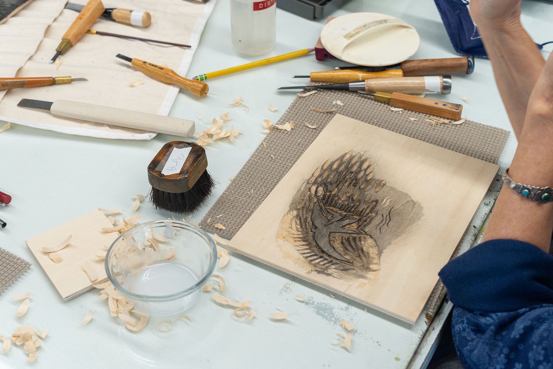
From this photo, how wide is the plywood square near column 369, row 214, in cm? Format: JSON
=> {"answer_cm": 26.1}
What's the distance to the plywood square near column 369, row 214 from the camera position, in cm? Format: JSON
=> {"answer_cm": 74.5}
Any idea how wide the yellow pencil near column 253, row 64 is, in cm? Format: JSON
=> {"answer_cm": 0.7}
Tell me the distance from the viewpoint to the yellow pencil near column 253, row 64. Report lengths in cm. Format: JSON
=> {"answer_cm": 93.8}
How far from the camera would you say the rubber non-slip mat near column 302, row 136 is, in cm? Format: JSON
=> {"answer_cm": 84.0}
